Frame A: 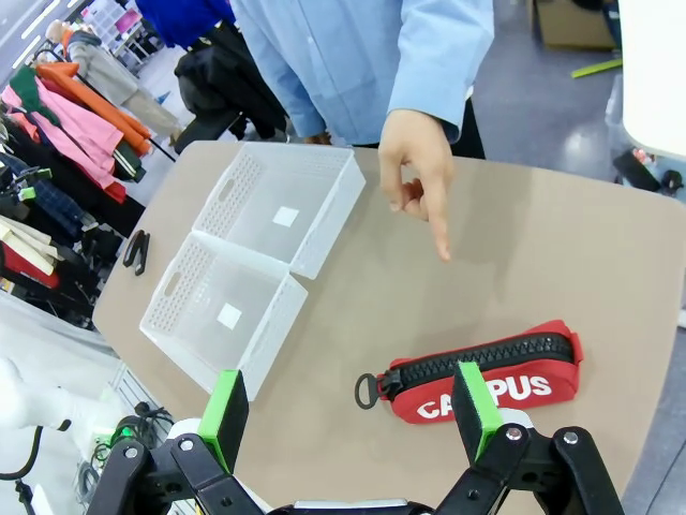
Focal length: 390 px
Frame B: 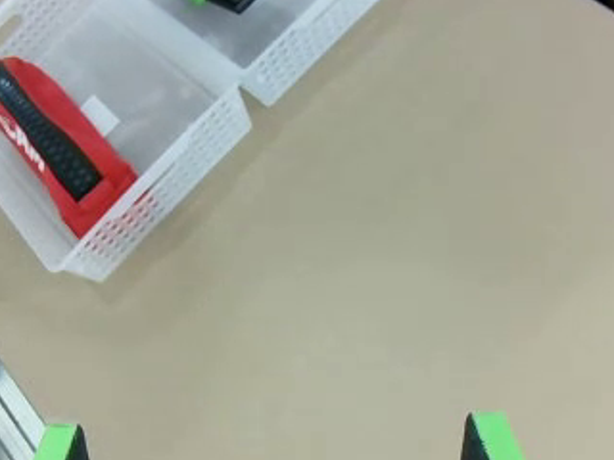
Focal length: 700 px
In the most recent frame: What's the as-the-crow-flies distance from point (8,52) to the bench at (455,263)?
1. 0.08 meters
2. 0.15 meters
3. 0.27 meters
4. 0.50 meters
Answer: 4
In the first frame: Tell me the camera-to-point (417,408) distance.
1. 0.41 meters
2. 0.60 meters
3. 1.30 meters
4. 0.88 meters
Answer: 1
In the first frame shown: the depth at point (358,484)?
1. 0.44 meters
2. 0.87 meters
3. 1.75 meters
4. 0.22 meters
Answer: 1
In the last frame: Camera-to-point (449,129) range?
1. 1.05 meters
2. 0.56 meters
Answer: 2
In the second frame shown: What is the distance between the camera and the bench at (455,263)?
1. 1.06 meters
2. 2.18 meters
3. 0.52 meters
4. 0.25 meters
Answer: 3
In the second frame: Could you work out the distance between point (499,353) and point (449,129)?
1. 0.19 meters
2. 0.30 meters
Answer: 1
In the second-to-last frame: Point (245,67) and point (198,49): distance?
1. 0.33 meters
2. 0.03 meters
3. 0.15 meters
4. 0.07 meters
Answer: 1
